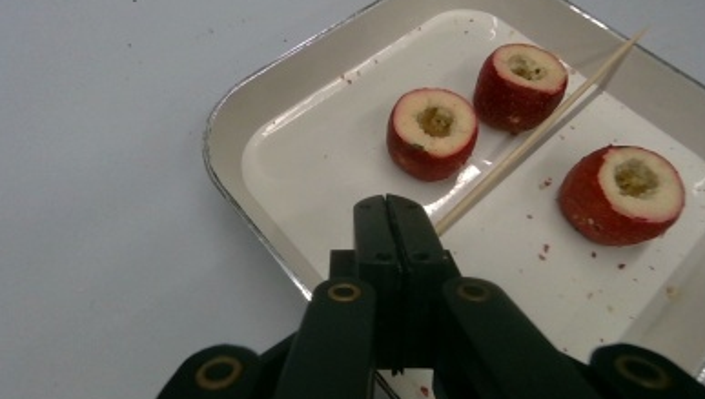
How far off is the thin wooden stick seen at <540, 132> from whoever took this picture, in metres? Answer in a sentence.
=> From where the picture was taken, the thin wooden stick seen at <540, 132> is about 0.149 m away.
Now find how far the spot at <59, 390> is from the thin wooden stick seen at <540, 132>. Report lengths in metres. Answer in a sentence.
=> Taking depth into account, the thin wooden stick seen at <540, 132> and the spot at <59, 390> are 0.175 m apart.
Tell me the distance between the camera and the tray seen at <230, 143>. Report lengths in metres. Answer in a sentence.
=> The tray seen at <230, 143> has a depth from the camera of 0.133 m.
